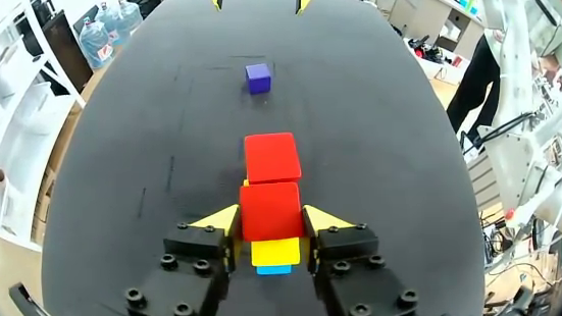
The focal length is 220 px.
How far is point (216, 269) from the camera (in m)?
0.061
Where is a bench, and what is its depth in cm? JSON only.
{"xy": [140, 143], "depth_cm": 25.4}
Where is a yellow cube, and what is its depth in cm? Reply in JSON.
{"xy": [273, 252], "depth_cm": 11.7}
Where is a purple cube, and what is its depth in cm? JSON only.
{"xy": [258, 77], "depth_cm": 29.0}
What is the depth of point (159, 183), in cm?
22.6
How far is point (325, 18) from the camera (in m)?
0.471
